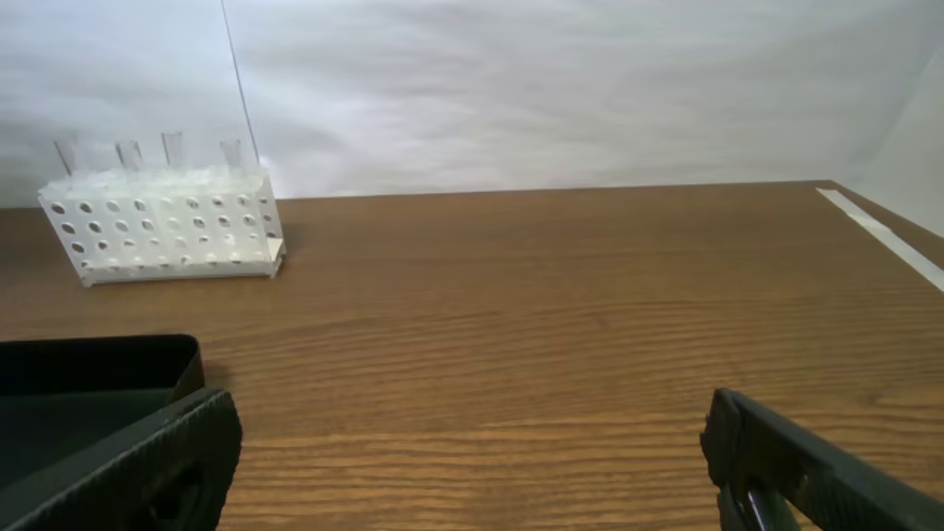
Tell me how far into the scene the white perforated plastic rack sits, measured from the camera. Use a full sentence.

The depth of the white perforated plastic rack is 0.416 m.

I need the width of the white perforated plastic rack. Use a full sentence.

Side to side, the width of the white perforated plastic rack is about 0.098 m.

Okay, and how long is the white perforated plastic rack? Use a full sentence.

The longest side of the white perforated plastic rack is approximately 0.184 m.

